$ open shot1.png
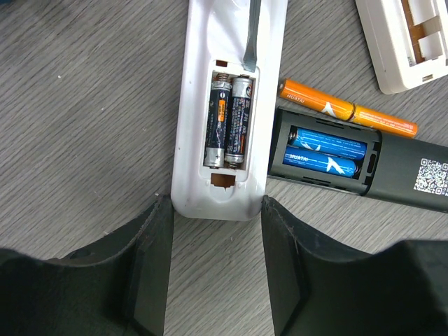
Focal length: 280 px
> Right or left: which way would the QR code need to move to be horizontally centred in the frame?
left
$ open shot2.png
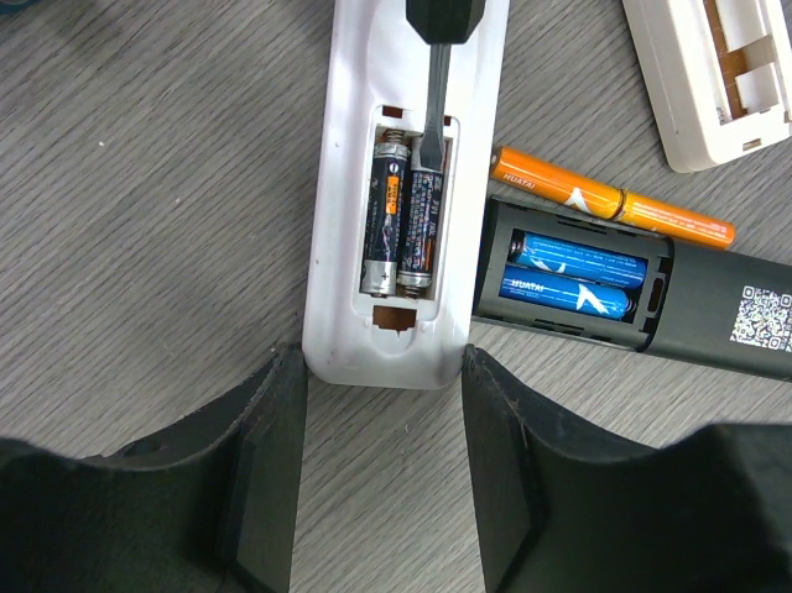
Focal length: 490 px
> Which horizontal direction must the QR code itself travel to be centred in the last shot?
left
